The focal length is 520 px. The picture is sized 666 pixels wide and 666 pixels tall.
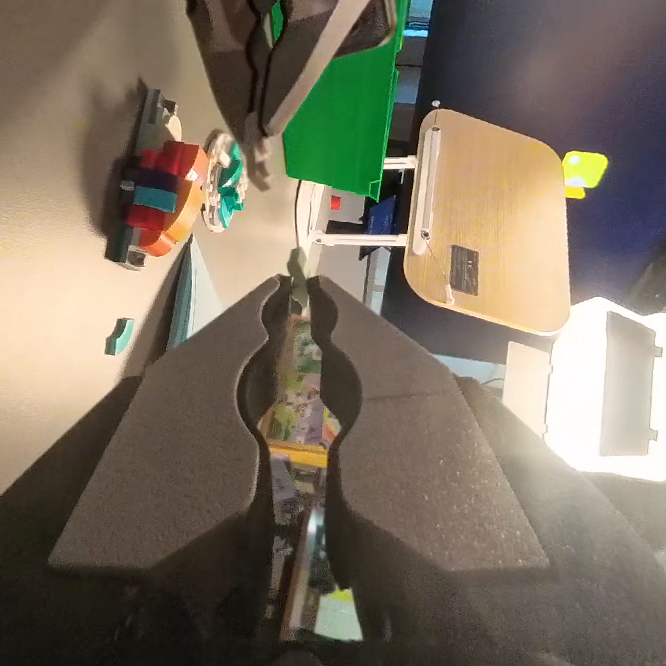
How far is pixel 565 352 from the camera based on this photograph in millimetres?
791

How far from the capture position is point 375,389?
0.094 m

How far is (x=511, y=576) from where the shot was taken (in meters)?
0.066

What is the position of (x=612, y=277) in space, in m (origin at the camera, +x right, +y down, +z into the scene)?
(1.094, -0.223, 2.098)

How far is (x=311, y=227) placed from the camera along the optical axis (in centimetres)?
74.6

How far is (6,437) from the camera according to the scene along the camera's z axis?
166 mm

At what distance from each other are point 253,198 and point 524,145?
56.0 centimetres

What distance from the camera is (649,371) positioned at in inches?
25.89

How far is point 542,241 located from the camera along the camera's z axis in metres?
0.750

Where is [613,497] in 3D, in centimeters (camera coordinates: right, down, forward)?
(230.8, 135.5, 444.4)

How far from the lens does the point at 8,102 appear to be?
0.144 metres

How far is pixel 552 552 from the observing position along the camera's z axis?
0.068m

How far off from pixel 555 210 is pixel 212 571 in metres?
0.820

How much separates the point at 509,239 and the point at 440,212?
105 millimetres

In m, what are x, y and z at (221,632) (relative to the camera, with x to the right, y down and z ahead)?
(-0.055, 0.146, 0.251)
